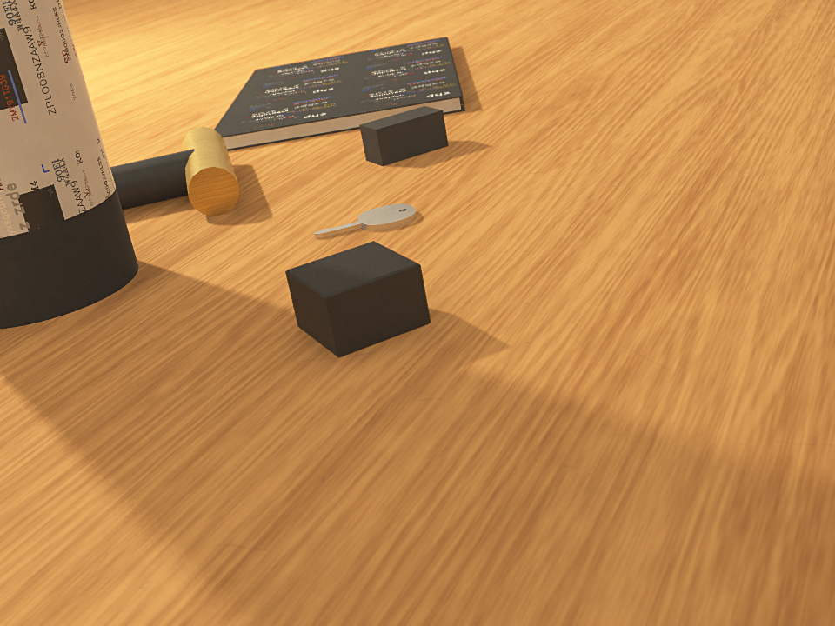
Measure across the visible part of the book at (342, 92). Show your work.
Physical span ≈ 17.0 cm
Edges: (225, 112), (457, 73)
Span in pixels = √((457 − 225)² + (112 − 73)²) = 235 px
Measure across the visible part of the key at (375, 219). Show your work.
Physical span ≈ 4.9 cm
Edges: (315, 235), (414, 210)
Span in pixels = √((414 − 315)² + (235 − 210)²) = 102 px
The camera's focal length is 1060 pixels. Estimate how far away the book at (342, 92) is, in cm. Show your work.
Distance from the camera = focal length × physical span / span in pixels = 1060 × 17.0 / 235 = 76.7 cm
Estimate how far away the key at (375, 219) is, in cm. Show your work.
Distance from the camera = focal length × physical span / span in pixels = 1060 × 4.9 / 102 = 50.9 cm
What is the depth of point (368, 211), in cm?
51.6
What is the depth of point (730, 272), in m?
0.386
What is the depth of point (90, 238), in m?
0.465
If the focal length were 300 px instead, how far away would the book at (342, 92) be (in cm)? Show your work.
Distance from the camera = focal length × physical span / span in pixels = 300 × 17.0 / 235 = 21.7 cm
